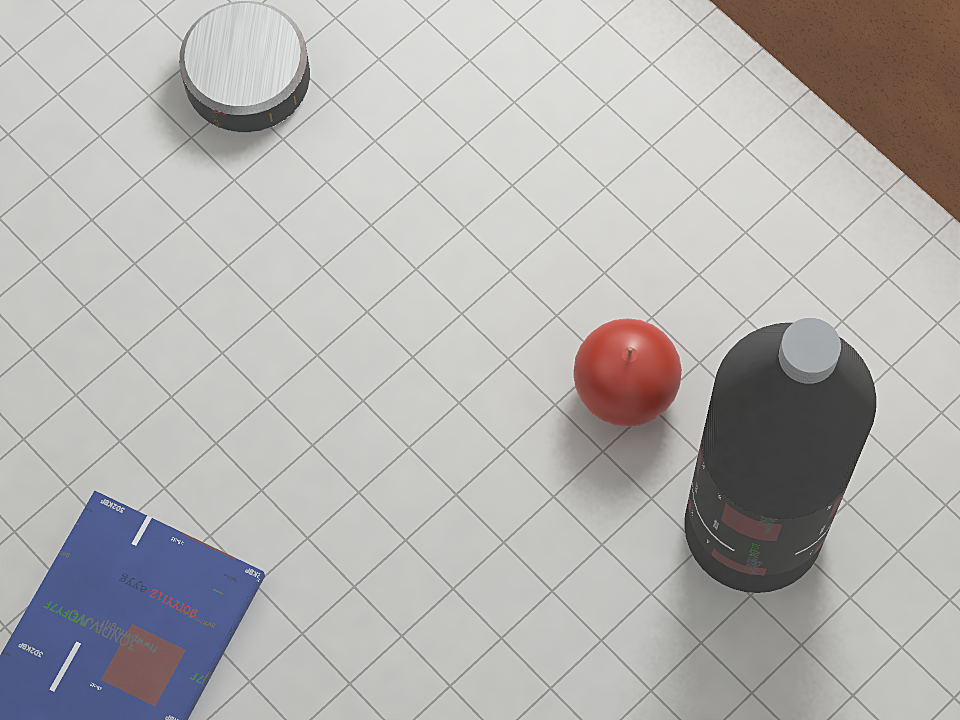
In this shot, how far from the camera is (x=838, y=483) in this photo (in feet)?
4.371

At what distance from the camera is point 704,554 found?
148.7 centimetres

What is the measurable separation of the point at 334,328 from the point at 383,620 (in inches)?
7.80

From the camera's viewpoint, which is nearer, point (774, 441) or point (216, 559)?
point (774, 441)

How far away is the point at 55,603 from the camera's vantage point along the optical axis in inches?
58.98

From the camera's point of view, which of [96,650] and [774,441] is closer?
[774,441]

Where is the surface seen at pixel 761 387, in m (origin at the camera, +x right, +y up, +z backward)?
(0.147, -0.014, -1.266)

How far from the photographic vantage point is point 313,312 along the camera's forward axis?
1.578 meters

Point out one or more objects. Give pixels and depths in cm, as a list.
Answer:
- can (245, 66): 160.3 cm

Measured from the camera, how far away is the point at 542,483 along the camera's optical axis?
5.033ft

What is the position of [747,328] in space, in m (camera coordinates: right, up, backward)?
(0.173, 0.020, -1.570)

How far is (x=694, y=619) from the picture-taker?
4.925ft

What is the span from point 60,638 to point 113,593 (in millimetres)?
42

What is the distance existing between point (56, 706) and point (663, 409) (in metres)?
0.415

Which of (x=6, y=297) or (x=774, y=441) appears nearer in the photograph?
(x=774, y=441)

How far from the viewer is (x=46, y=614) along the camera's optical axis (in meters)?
1.496

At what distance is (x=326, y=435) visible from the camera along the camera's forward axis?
1.547 meters

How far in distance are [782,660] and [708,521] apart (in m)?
0.119
